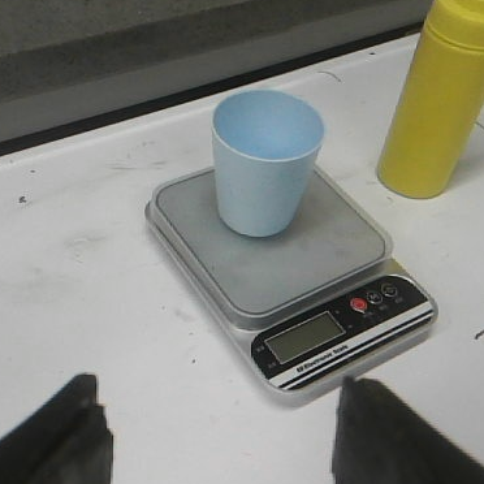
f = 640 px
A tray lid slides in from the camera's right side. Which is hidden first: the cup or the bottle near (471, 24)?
The bottle.
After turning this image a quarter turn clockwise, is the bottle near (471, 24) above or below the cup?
Below.
